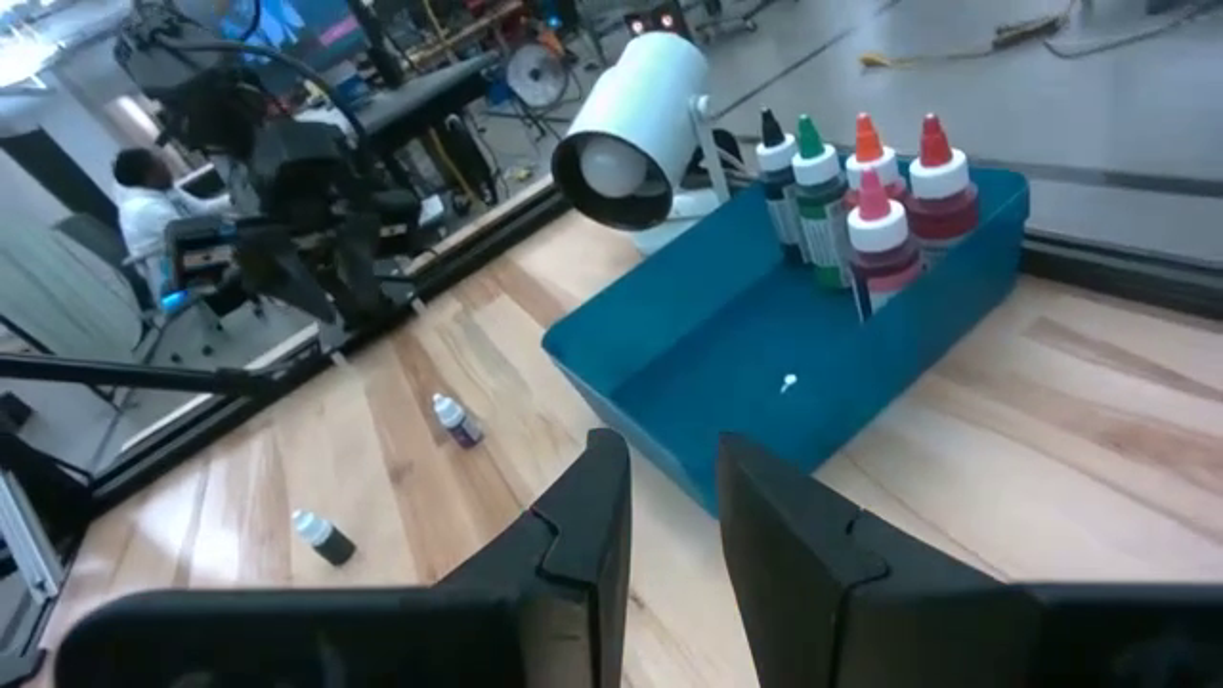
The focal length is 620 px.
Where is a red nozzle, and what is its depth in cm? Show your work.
Location: (937, 150)
Edge pixels: (935, 115), (935, 165)
Size in the image = 165 - 115 = 50 px
True size ≈ 2.5 cm
Depth = focal length * true size / size in the image = 620 * 2.5 / 50 = 31.0 cm
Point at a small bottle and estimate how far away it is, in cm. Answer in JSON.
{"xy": [941, 203], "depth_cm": 32.5}
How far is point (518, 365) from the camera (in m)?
0.538
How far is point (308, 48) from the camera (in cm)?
110.2
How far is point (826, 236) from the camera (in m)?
0.409
